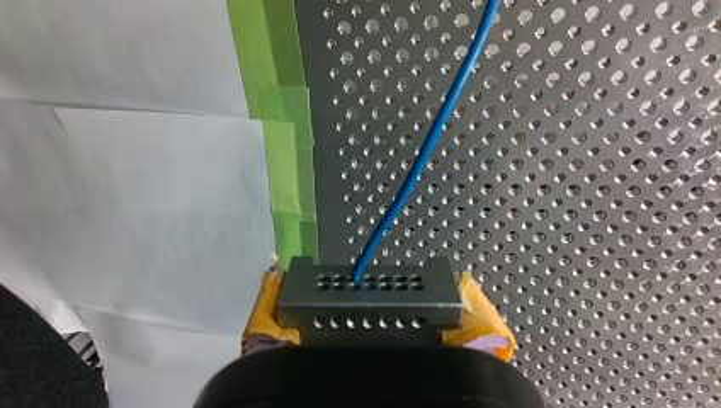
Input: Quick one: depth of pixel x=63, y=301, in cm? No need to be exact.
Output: 60 centimetres from the camera.
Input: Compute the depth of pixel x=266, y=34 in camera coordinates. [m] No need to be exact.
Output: Roughly 0.37 metres.
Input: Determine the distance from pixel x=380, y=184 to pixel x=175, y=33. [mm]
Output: roughly 192 millimetres
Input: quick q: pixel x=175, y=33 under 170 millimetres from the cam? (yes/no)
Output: No.
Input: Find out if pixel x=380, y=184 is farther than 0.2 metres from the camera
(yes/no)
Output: Yes.
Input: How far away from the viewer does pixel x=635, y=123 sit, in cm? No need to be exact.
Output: Close to 34 centimetres.
